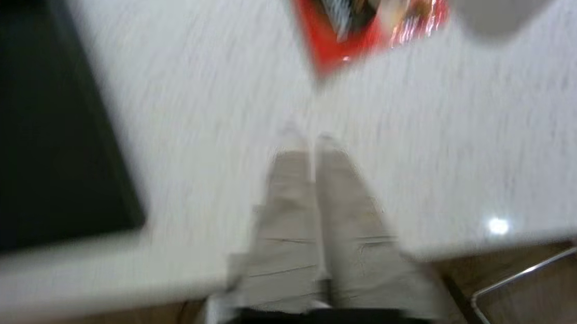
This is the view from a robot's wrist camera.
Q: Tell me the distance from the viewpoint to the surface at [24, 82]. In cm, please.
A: 20.6
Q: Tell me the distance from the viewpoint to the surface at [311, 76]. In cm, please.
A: 18.2
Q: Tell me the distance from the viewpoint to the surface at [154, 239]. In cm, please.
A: 22.1
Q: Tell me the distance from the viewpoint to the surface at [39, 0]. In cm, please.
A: 19.0
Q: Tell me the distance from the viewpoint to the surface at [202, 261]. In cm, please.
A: 21.9
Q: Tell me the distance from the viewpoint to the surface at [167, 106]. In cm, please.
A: 19.9
